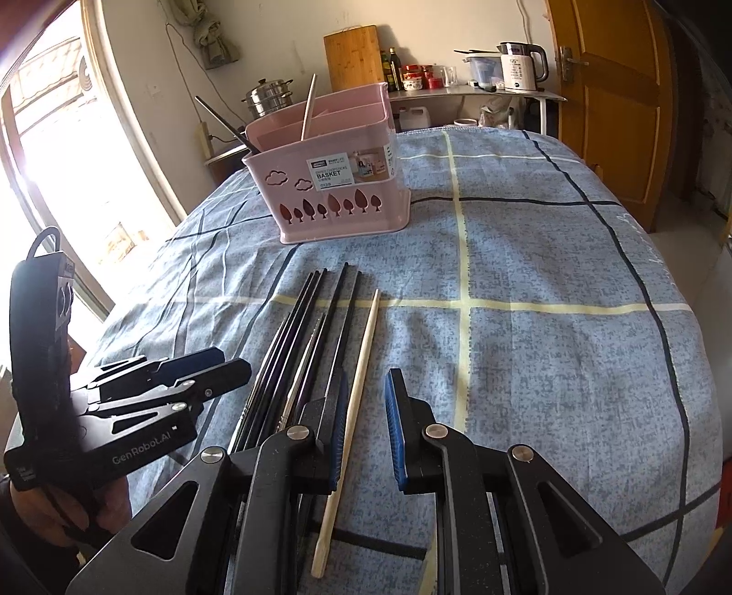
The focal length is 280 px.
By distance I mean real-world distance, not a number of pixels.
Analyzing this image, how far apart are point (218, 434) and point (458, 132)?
0.59 metres

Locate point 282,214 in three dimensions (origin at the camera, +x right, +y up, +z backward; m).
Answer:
(-0.088, 0.101, -0.286)

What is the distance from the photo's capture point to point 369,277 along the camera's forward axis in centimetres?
23.4

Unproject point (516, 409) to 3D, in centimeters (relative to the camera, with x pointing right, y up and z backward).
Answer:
(8.5, -5.7, -13.3)

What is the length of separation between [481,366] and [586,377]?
0.236 ft

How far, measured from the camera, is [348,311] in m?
0.21

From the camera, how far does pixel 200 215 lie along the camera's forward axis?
480 mm

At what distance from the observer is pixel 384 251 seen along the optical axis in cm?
25.1

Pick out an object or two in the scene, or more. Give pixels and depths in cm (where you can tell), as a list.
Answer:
- bright window (60,151)
- cutting board (352,55)
- pink basket (328,202): 26.6 cm
- kettle (521,64)
- wooden door (612,92)

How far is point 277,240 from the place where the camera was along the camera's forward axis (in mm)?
322

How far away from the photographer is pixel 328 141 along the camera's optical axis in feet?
0.70

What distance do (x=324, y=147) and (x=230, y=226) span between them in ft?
0.78

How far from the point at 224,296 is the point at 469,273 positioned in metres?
0.23

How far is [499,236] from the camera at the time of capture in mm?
225

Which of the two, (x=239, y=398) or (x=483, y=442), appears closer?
(x=483, y=442)

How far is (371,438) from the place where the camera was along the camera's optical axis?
0.15 meters

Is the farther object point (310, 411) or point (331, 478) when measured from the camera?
point (310, 411)

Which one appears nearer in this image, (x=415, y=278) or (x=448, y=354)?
(x=448, y=354)
